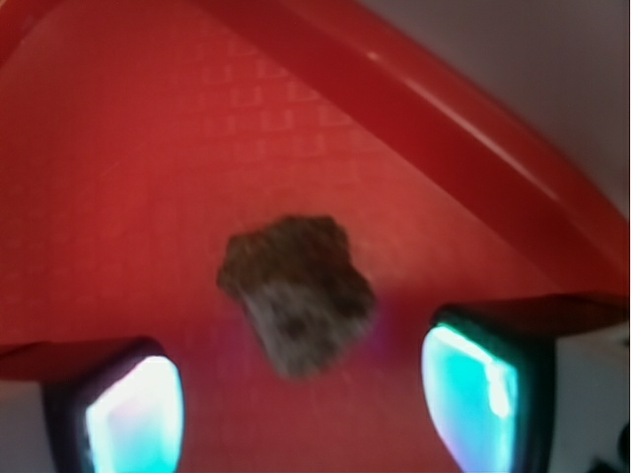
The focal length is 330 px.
The point at (269, 77) appears at a camera distance of 0.096 m.
The point at (30, 187) appears at a camera distance of 0.096 m.
Measured from the camera, the point at (37, 79) is 0.099 m away.
Seen from the camera, the point at (328, 440) lies at a depth of 0.085 m.
The picture puts the point at (358, 182) at a depth of 0.092 m.
